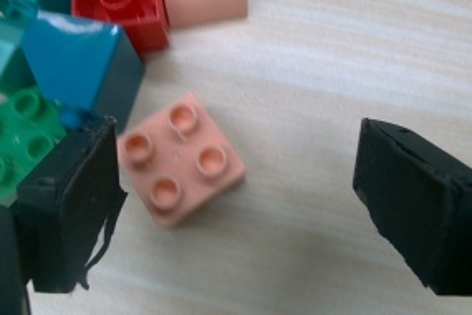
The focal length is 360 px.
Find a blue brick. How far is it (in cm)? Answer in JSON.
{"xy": [78, 67], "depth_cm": 11.1}
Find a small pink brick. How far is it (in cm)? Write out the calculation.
Pixel: (181, 158)
Edges: (133, 189), (221, 131)
Apparent size = √((221 - 133)² + (189 - 131)²) = 105 px
Physical size ≈ 3.3 cm
Depth = focal length · physical size / apparent size = 360 · 3.3 / 105 = 11.3 cm
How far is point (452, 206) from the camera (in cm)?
6.2
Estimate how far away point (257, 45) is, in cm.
14.4
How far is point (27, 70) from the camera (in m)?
0.12
